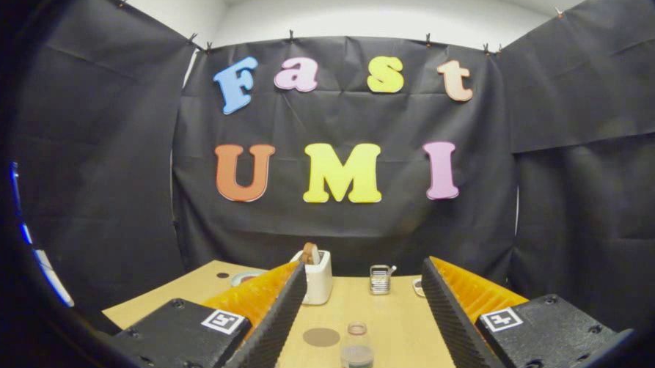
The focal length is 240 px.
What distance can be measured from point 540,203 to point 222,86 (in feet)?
6.005

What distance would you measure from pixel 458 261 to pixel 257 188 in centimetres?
103.8

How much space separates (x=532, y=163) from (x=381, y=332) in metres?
1.076

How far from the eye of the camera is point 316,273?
0.688m

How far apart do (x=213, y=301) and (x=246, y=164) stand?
3.612 ft

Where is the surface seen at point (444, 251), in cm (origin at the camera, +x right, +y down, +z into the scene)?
(53.5, 37.1, 98.9)

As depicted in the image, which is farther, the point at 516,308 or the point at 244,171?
the point at 244,171

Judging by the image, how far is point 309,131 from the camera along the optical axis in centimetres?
111.3

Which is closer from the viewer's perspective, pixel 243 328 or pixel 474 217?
pixel 243 328

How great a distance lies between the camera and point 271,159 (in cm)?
111.3

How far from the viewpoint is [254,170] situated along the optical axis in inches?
43.91

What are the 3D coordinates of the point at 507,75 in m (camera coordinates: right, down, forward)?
(1.013, -0.712, 0.951)

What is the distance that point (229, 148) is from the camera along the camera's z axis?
1145mm

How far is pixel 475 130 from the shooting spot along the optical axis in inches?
40.06

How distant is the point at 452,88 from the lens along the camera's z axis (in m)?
1.066

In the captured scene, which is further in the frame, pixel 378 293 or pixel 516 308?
pixel 378 293

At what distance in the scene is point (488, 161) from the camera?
100.4 centimetres

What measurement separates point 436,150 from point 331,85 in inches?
25.36

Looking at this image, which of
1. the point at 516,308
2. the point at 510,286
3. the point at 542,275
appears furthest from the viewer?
the point at 510,286

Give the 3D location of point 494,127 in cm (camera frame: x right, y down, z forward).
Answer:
(86.6, -33.8, 100.9)

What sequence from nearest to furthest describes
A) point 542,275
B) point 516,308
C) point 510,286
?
1. point 516,308
2. point 542,275
3. point 510,286

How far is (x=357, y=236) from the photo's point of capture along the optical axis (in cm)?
102.6

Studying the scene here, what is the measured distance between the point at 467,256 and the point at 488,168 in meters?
0.522
